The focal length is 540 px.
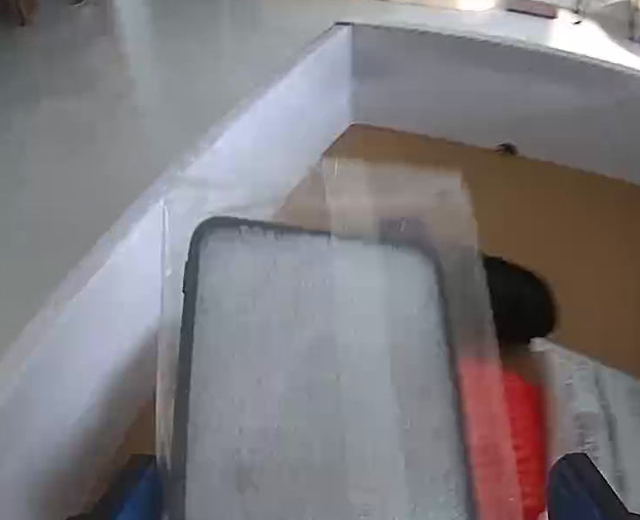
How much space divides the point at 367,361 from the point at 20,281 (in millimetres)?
1447

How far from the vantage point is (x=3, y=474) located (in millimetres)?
164

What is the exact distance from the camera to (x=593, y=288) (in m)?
0.32

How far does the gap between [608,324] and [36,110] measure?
235.0cm

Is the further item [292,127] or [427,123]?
[427,123]

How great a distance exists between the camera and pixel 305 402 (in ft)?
0.39

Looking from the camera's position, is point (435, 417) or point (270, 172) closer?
point (435, 417)

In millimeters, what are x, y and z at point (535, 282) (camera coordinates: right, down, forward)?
(116, 11, 275)

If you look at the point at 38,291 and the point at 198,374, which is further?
the point at 38,291

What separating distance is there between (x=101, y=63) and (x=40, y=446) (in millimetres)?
2514

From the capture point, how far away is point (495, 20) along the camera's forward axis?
7.136 ft

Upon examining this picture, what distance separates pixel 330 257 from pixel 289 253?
0.01 m

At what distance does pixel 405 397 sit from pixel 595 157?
1.213 ft

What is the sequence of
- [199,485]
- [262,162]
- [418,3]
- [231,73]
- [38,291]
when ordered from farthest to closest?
1. [418,3]
2. [231,73]
3. [38,291]
4. [262,162]
5. [199,485]

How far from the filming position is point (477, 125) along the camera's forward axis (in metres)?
0.43

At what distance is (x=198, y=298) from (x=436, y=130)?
36.1 centimetres

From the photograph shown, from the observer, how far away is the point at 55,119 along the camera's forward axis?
6.399ft

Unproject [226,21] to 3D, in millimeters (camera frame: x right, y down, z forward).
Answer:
(-465, -1168, 2431)

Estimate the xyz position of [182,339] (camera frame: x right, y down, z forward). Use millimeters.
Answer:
(-34, 19, 129)

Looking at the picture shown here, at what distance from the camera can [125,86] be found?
205.8 cm

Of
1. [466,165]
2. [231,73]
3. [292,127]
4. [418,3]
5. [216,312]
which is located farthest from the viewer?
[418,3]

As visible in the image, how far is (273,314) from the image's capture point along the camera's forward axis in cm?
13.4

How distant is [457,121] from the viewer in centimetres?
43.8
